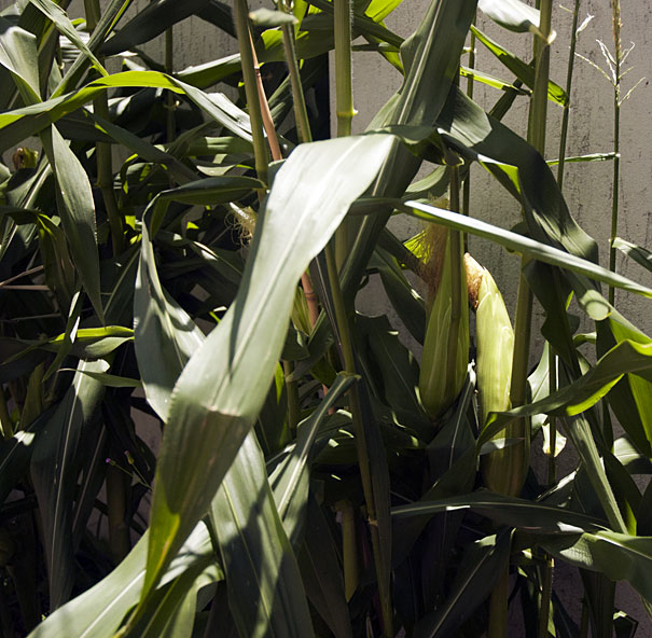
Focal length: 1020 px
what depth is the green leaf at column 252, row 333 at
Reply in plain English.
95.5 centimeters, roughly.
